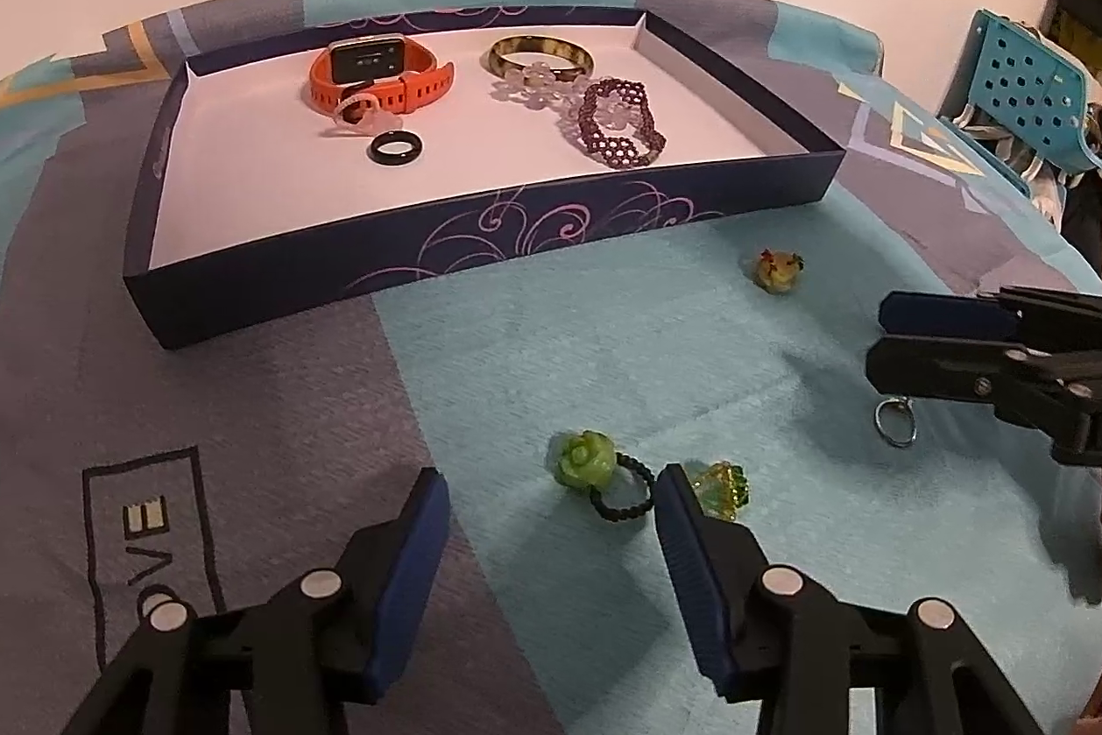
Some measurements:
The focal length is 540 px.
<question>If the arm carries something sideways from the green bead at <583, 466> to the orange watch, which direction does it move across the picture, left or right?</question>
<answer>left</answer>
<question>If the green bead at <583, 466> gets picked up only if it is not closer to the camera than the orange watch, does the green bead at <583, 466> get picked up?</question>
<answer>no</answer>
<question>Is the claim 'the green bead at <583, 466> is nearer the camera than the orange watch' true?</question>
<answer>yes</answer>
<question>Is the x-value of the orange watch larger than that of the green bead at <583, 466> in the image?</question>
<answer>no</answer>
